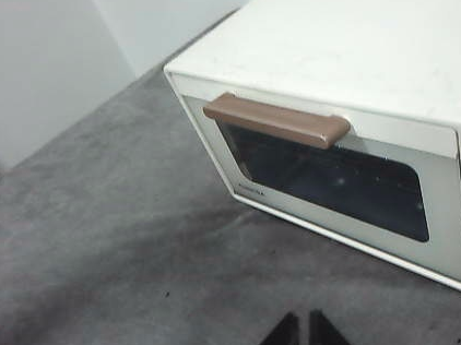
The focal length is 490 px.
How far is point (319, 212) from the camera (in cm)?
48.7
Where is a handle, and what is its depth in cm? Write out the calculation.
Pixel: (291, 125)
Edges: (272, 136), (279, 107)
Span in the image = √((279 - 272)² + (136 - 107)²) = 30 px
Real span ≈ 2.3 cm
Distance from the camera = focal length × real span / span in the image = 490 × 2.3 / 30 = 37.6 cm
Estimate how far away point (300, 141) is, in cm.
35.5
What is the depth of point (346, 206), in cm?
45.5
